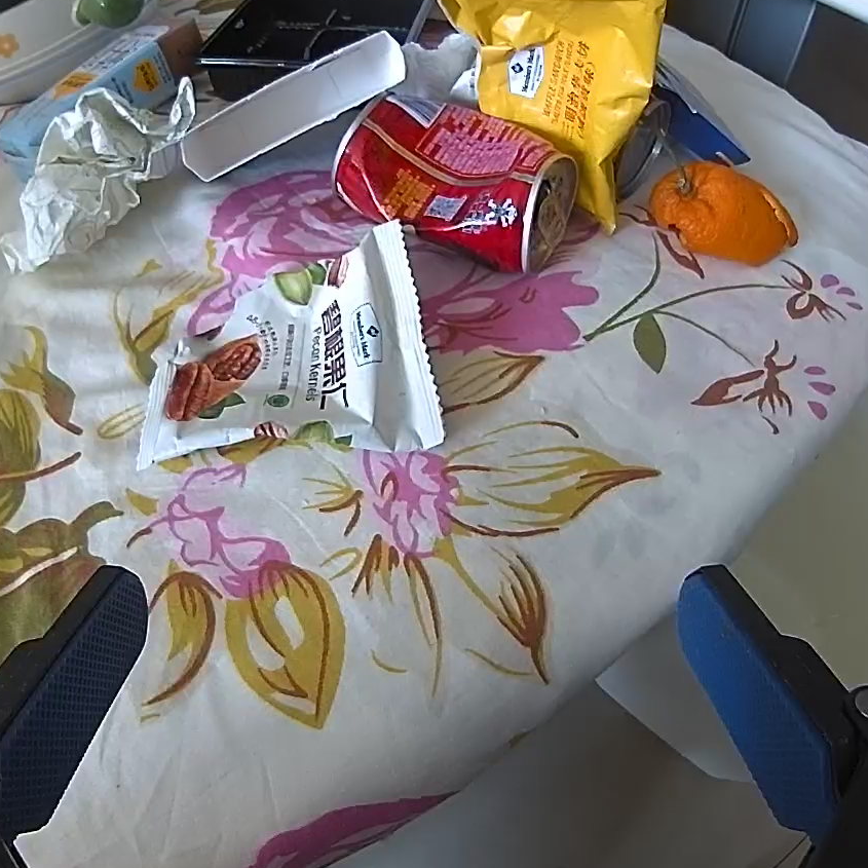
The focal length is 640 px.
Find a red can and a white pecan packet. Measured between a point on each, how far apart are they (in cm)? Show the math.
Red can: pixel (454, 181), depth ≈ 23.5 cm
White pecan packet: pixel (295, 355), depth ≈ 22.1 cm
Difference in the image plane ≈ 8.9 cm
Depth difference = 23.5 - 22.1 = 1.4 cm
Distance = sqrt(difference in the image plane^2 + depth difference^2) = sqrt(8.9^2 + 1.4^2) = 9.0 cm
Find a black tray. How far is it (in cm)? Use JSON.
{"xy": [315, 32], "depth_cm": 32.0}
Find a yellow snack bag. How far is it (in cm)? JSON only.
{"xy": [567, 58], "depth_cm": 21.0}
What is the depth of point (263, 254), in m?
0.248
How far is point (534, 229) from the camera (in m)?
0.227
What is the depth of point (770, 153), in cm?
31.3
